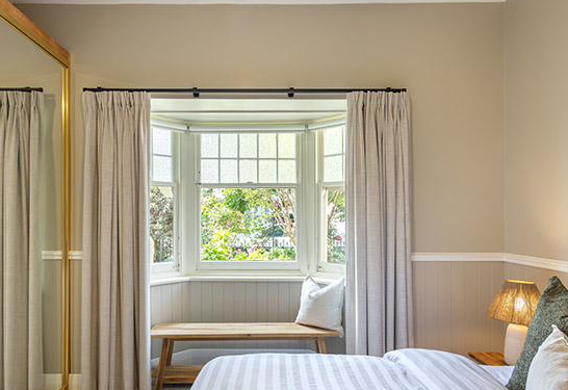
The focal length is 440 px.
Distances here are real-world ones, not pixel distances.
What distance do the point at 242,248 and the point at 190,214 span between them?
1.82ft

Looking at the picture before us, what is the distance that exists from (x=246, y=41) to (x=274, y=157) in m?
1.13

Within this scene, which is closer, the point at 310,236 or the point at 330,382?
the point at 330,382

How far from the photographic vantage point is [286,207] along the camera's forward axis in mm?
3989

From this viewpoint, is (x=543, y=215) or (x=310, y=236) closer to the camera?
(x=543, y=215)

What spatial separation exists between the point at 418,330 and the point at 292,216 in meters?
1.42

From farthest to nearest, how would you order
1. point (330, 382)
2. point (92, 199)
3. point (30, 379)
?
1. point (92, 199)
2. point (30, 379)
3. point (330, 382)

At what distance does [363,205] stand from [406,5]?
1460 mm

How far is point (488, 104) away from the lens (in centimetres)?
325

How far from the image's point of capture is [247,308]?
3.70m

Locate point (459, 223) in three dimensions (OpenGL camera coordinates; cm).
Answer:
(124, -20, -323)

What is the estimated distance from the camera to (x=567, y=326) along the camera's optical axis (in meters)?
1.62

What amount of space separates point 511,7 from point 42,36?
3.13m

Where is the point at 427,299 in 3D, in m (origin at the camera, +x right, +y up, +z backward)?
(1.01, -0.74, -3.19)

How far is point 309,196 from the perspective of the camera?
3970mm

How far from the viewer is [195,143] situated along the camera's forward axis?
12.9 ft

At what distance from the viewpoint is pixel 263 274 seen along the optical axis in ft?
12.7

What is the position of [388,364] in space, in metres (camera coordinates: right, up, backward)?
(0.46, -0.76, -1.97)

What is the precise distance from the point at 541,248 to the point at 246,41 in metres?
2.36

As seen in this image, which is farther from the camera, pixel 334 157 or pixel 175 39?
pixel 334 157

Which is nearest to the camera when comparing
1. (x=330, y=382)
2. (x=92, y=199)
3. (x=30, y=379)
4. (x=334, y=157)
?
(x=330, y=382)

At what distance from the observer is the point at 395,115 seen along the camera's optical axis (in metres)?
3.12

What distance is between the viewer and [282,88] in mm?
3165
